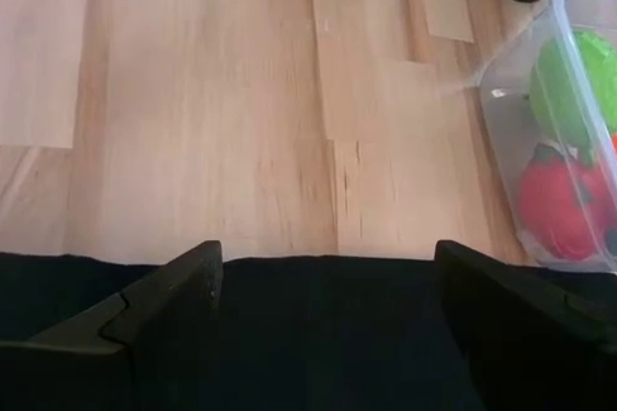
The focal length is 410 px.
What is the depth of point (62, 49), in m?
0.22
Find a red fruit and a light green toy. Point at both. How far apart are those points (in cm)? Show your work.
Red fruit: pixel (554, 208), depth ≈ 23.8 cm
Light green toy: pixel (610, 71), depth ≈ 22.7 cm
Gap in the image plane ≈ 8.0 cm
Depth gap = 23.8 − 22.7 = 1.1 cm
Straight-line distance = √(gap in the image plane² + depth gap²) = √(8.0² + 1.1²) = 8.1 cm
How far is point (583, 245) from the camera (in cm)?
22.5
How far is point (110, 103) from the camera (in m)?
0.22
